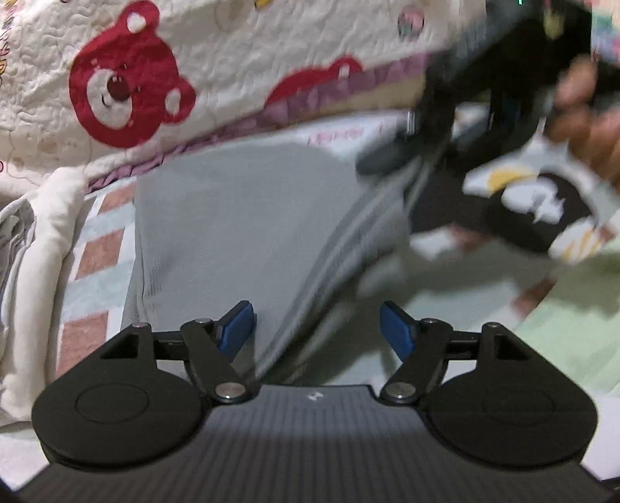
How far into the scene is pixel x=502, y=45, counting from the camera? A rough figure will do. 9 centimeters
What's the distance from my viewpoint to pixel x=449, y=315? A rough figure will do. 20 centimeters
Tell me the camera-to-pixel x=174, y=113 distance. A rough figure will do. 41 centimeters
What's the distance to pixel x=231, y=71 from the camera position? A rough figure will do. 40 centimeters
